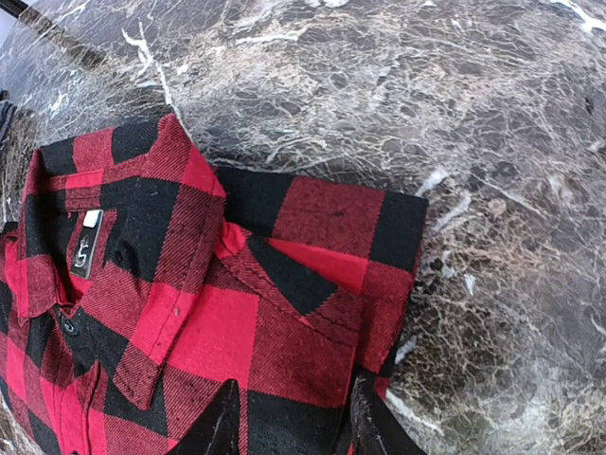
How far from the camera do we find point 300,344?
11.0 cm

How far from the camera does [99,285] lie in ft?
0.396

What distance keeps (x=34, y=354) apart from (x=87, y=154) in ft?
0.401

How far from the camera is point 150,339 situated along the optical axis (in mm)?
122

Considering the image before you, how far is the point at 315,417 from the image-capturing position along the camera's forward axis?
103 millimetres

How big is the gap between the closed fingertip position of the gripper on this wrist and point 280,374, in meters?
0.016

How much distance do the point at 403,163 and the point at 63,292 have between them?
0.613 feet

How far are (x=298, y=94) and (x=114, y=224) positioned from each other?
0.381 ft

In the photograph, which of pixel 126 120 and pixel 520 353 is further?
pixel 126 120

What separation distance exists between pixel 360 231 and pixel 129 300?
3.80 inches

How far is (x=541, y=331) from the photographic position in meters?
0.111

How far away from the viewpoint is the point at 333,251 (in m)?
0.116

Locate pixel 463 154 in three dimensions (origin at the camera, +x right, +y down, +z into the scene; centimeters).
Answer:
(7.8, -3.4, 13.4)

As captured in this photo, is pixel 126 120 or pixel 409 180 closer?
pixel 409 180

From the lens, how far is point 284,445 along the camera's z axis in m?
0.103

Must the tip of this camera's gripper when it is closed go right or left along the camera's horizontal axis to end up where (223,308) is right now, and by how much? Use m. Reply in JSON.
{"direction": "left", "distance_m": 0.027}

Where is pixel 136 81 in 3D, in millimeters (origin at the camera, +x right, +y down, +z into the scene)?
(-117, -109, 204)

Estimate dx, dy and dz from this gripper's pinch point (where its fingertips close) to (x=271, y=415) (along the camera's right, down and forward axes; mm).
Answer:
(-9, 17, 12)

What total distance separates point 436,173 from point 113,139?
161mm

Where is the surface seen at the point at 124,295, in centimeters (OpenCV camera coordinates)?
(-7.0, 2.8, 11.9)

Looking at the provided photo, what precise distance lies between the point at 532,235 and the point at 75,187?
24.1cm

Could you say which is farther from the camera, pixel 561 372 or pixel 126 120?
pixel 126 120

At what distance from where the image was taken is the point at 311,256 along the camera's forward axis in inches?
4.64

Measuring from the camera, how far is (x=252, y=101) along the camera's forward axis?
6.69 inches

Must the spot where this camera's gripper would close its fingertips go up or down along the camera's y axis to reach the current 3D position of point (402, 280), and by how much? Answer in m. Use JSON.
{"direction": "up", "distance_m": 0.034}
